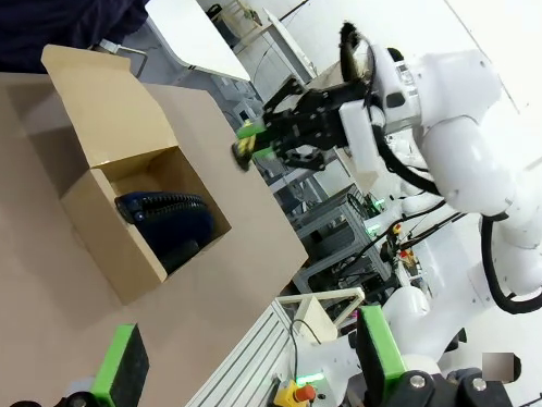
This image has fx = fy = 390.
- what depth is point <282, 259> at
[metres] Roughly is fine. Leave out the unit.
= 1.01
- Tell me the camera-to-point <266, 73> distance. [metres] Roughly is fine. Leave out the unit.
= 4.31
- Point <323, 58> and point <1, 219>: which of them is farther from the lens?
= point <323, 58>
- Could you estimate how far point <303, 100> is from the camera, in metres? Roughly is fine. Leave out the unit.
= 0.48
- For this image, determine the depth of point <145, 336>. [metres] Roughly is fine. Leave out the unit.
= 0.52
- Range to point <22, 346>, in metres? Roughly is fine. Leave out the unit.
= 0.36
